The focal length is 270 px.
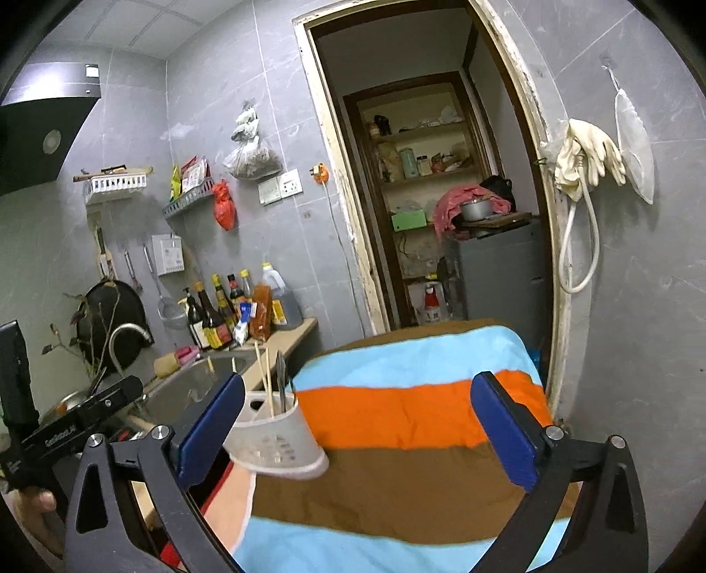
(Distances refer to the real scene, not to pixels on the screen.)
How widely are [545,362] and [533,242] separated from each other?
0.577 m

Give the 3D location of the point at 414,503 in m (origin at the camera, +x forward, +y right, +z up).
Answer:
(0.259, 0.073, -0.255)

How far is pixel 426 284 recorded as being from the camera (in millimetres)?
2004

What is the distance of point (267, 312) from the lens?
3.037 ft

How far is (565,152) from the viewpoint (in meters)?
0.523

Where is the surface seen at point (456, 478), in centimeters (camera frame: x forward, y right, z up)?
(27.5, 13.2, -23.5)

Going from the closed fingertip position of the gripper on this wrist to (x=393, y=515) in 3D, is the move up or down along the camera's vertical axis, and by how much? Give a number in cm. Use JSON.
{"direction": "down", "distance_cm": 22.8}

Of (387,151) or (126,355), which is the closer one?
(126,355)

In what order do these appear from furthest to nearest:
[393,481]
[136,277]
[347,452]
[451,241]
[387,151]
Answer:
1. [387,151]
2. [451,241]
3. [136,277]
4. [347,452]
5. [393,481]

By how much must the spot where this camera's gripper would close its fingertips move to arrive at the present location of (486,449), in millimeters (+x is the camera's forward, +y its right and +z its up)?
(176, 183, -178)

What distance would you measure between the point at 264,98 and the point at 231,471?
113.9 cm

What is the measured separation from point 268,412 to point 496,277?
3.842ft

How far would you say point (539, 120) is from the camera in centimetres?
60.4

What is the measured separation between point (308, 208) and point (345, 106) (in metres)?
1.539

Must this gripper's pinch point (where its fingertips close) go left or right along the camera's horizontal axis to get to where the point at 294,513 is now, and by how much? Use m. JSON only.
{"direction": "left", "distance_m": 0.083}

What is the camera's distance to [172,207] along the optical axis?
90.0 cm

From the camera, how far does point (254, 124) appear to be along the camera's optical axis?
75.8cm

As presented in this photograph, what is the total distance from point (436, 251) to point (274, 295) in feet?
4.919

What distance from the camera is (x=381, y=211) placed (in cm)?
203.8

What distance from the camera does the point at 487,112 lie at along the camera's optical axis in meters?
1.403

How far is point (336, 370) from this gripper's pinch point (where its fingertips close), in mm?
494

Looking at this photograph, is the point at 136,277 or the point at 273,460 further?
the point at 136,277

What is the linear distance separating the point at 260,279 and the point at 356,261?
40.0cm

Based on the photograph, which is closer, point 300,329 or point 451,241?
point 300,329

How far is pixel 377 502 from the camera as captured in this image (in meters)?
0.273

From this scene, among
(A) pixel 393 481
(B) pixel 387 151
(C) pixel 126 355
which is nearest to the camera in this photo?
(A) pixel 393 481

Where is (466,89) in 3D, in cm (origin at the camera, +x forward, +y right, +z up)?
(150.6, 86.2, 161.0)
